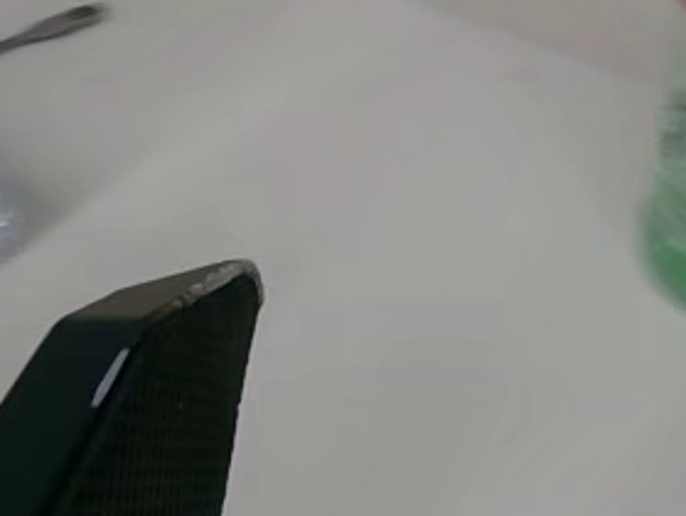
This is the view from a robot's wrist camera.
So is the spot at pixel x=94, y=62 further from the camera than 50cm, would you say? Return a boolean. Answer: false
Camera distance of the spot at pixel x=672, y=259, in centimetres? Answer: approx. 26.0cm
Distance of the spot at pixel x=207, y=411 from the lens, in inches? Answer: approx. 3.4in
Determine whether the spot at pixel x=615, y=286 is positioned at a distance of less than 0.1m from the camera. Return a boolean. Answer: false
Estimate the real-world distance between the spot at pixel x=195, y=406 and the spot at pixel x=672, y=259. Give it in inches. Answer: approx. 8.1in
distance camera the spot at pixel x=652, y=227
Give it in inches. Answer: approx. 10.4in
